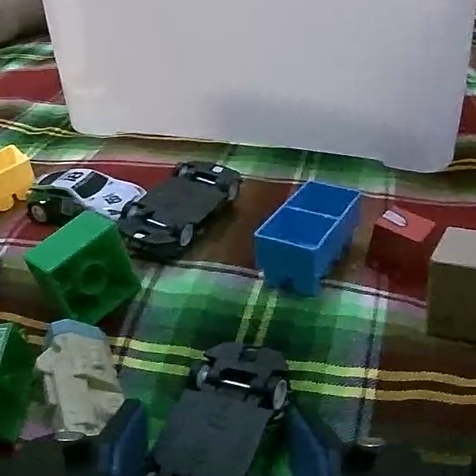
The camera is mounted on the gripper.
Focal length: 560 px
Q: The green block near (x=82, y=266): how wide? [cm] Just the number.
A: 3.3
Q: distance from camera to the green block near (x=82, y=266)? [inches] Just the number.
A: 7.6
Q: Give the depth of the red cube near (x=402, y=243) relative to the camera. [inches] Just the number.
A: 8.2
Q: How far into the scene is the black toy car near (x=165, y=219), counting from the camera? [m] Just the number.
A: 0.224
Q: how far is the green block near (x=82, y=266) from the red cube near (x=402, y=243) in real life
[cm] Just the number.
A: 12.1
